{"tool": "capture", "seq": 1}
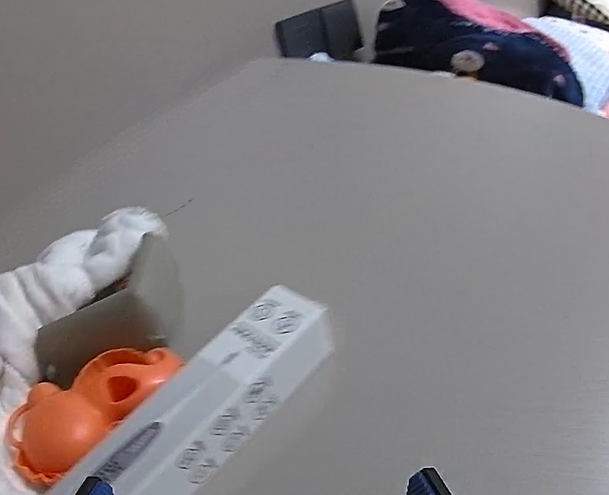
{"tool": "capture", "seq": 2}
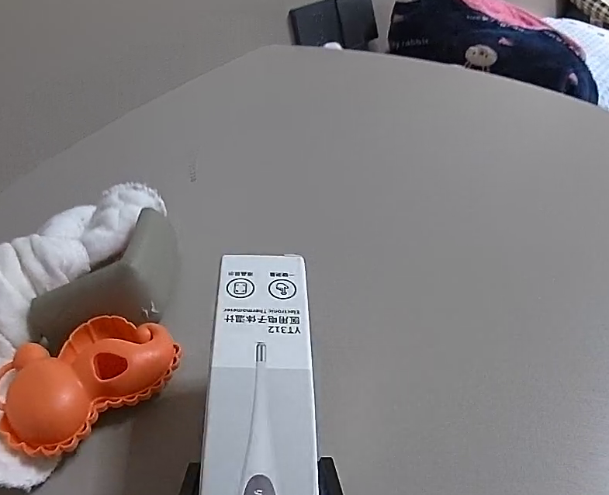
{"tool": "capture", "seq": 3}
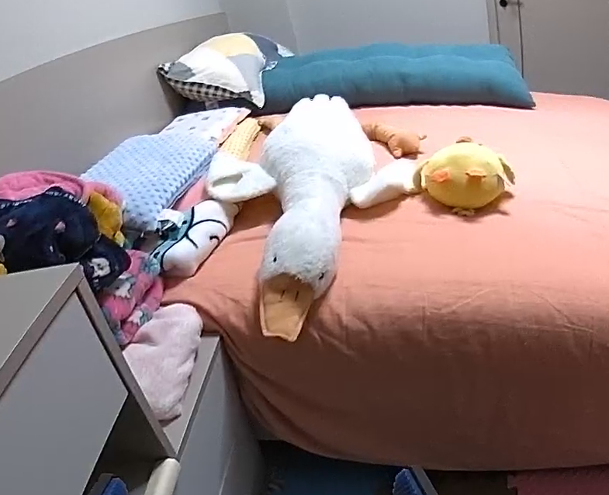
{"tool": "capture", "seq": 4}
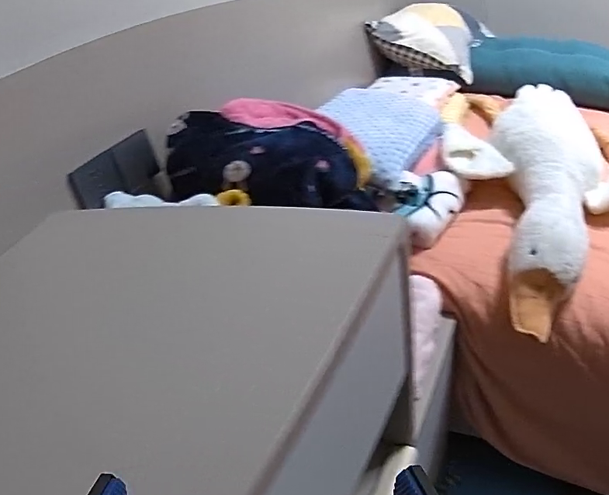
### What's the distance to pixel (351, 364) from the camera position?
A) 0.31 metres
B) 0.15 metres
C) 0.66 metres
A

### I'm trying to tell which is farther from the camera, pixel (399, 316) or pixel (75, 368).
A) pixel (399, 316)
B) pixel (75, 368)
A

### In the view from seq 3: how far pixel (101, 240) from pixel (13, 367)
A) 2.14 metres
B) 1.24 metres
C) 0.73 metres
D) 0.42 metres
D

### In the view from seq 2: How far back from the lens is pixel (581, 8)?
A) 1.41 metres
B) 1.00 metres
A

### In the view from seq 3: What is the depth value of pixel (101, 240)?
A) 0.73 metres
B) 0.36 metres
A

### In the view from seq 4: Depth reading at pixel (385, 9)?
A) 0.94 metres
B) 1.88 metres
B

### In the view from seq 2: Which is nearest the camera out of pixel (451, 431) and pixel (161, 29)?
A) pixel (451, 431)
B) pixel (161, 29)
A

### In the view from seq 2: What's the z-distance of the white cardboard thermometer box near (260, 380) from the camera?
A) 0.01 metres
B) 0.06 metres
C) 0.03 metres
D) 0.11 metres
D

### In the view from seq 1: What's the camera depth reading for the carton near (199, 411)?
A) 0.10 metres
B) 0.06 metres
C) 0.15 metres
C

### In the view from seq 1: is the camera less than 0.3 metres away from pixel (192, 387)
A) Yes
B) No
A

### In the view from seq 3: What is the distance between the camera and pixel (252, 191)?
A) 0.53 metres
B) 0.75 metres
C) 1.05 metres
C

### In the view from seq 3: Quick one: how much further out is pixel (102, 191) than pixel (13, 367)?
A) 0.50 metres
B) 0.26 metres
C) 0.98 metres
A

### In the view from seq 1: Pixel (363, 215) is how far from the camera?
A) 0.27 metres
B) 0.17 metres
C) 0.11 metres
A

